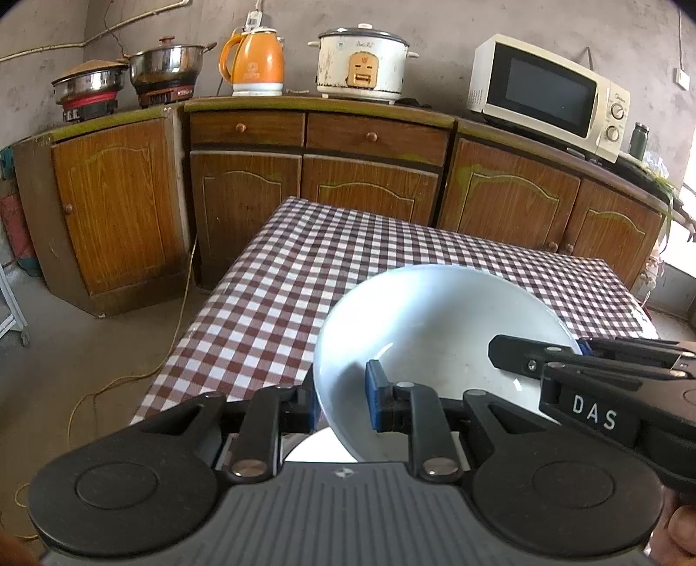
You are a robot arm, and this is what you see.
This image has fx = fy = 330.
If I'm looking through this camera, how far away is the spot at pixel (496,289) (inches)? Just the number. 6.5
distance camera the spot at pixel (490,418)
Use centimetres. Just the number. 7.8
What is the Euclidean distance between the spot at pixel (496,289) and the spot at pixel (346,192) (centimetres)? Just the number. 74.6
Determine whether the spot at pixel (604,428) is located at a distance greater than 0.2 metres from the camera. No
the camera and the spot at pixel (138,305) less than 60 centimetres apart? No
